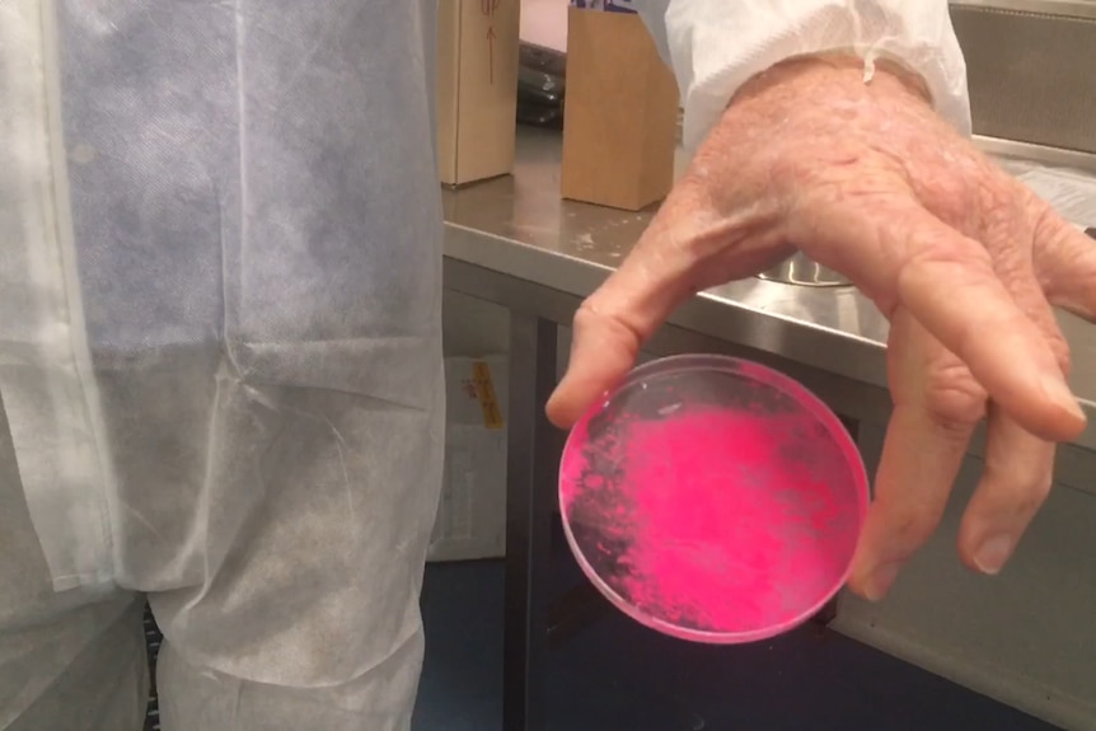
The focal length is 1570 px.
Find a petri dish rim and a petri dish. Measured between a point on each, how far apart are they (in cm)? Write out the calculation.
Petri dish rim: pixel (768, 382), depth ~ 46.9 cm
Petri dish: pixel (712, 500), depth ~ 45.4 cm
Gap in the image plane ~ 3.9 cm
Depth gap = 46.9 - 45.4 = 1.5 cm
Total distance = sqrt(gap in the image plane**2 + depth gap**2) = sqrt(3.9**2 + 1.5**2) = 4.2 cm
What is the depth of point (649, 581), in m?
0.45
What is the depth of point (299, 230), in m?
0.42
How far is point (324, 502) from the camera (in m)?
0.45
